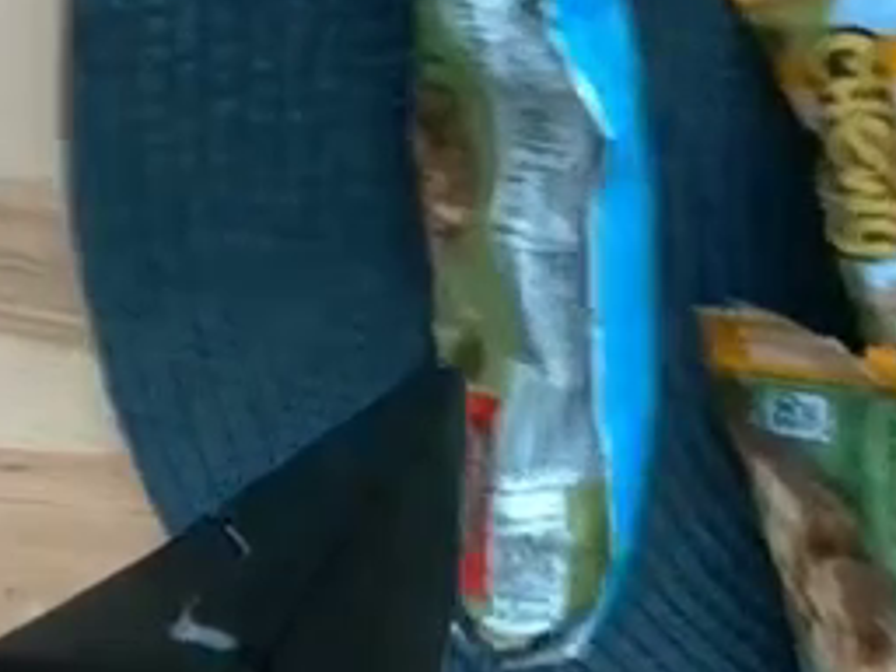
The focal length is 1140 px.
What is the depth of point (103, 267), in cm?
17.0
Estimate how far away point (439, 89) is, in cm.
15.0
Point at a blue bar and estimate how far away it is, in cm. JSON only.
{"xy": [526, 246], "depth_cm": 15.2}
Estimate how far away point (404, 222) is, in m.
0.175
